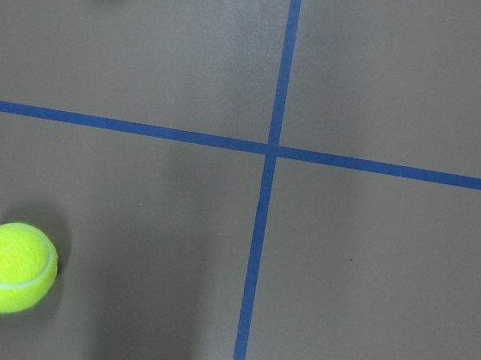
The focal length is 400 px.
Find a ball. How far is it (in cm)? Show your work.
Pixel: (8, 270)
Opposite edges: (8, 223), (8, 313)
Apparent span = 313 − 223 = 90 px
Physical span ≈ 6.7 cm
Distance from the camera = focal length × physical span ÷ apparent span = 400 × 6.7 ÷ 90 = 29.8 cm
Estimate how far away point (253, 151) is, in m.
0.361
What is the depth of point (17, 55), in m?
0.376
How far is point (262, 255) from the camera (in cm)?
34.9
